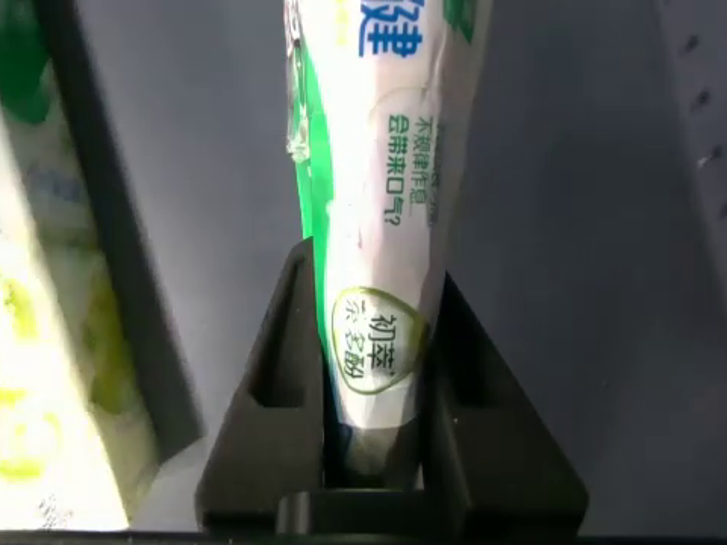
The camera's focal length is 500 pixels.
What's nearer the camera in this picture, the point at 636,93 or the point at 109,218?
the point at 109,218
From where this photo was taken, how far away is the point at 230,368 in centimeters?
18.4 centimetres
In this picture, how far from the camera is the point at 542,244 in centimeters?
20.6 centimetres
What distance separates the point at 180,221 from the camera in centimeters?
18.1 centimetres
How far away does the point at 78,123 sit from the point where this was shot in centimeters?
18.0 centimetres
